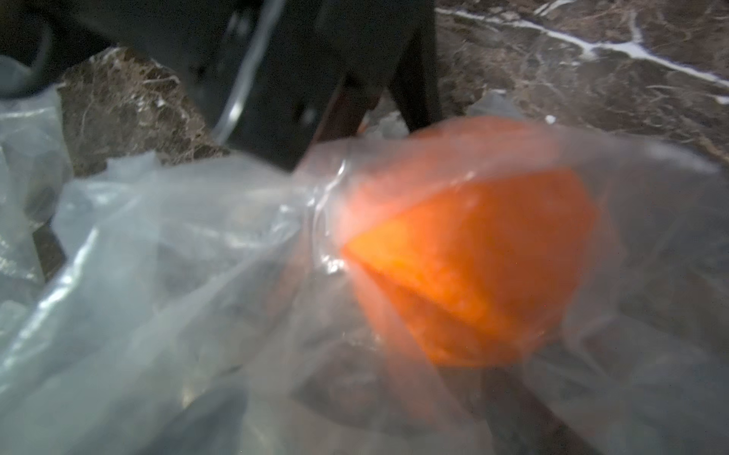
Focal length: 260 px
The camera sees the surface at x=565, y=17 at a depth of 20 cm.
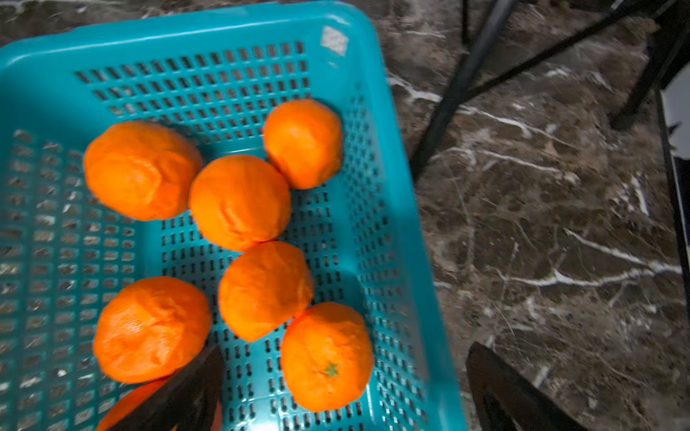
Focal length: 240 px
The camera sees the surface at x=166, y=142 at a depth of 19 cm.
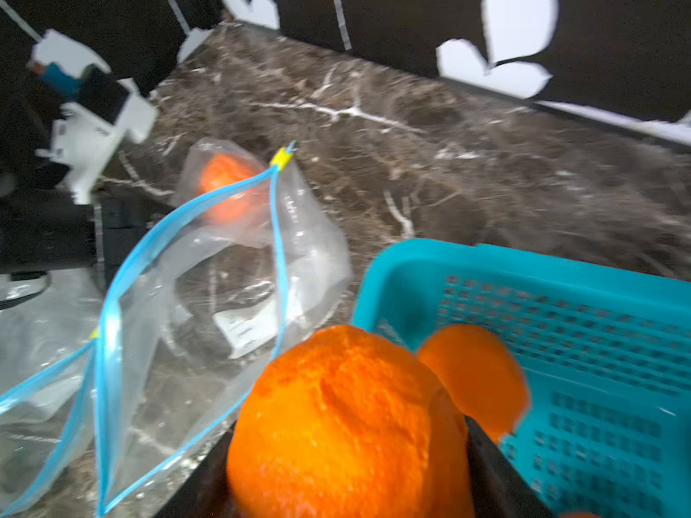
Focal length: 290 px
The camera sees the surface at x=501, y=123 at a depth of 34 cm.
